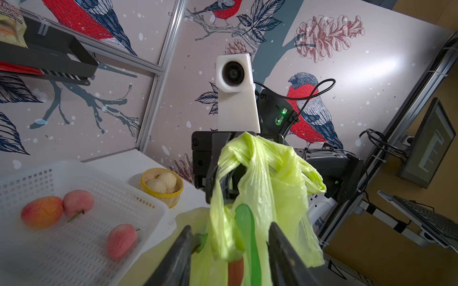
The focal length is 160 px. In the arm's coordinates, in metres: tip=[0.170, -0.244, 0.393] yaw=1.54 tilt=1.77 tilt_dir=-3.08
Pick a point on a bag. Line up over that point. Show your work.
Bag: at (267, 188)
Where the gripper would land: (228, 230)
Error right in the image ≈ 0.019 m
Error up in the image ≈ 0.021 m
Image right, in the arm's axes = (cos(yaw), sin(yaw)) = (cos(1.54), sin(1.54)) = (0.031, 1.000)
Image up, in the arm's axes = (-sin(yaw), cos(yaw)) = (-1.000, 0.031)
Move = error right * image right + error up * image up = 0.019 * (0.031, 1.000) + 0.021 * (-1.000, 0.031) = (-0.020, 0.020) m
Target = tip + move = (0.170, -0.244) + (-0.020, 0.020) = (0.150, -0.224) m
Distance to move = sqrt((-0.020)^2 + 0.020^2) = 0.028 m
Lined up already (within 0.02 m)? 0.028 >= 0.02, so no
